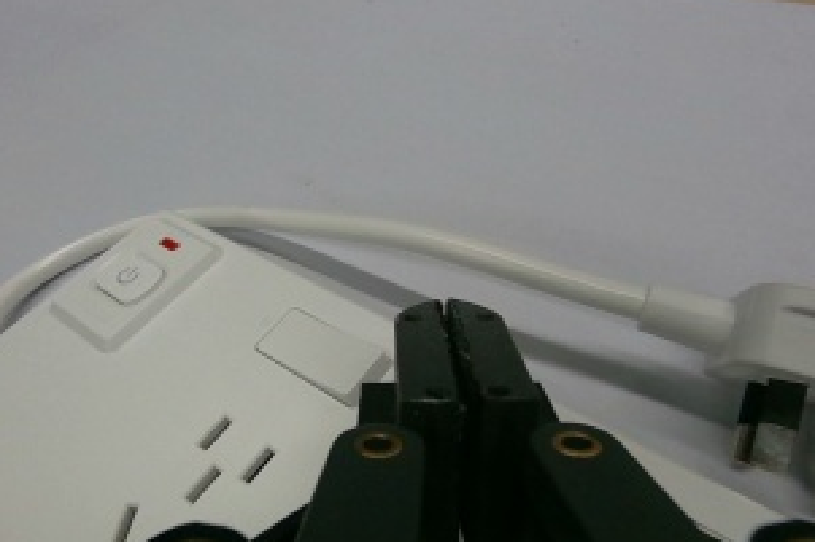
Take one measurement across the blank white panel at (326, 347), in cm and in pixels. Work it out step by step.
Actual span: about 1.3 cm
Edges: (307, 378), (337, 330)
Span in the image = sqrt((337 - 307)^2 + (378 - 330)^2) = 57 px
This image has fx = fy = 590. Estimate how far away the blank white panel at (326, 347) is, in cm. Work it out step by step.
Distance from the camera = focal length * actual span / span in the image = 590 * 1.3 / 57 = 13.5 cm
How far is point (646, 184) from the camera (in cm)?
18.4
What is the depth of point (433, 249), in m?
0.15
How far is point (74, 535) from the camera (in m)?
0.11
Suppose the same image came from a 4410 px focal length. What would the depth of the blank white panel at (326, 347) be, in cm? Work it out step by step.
Distance from the camera = focal length * actual span / span in the image = 4410 * 1.3 / 57 = 100.6 cm
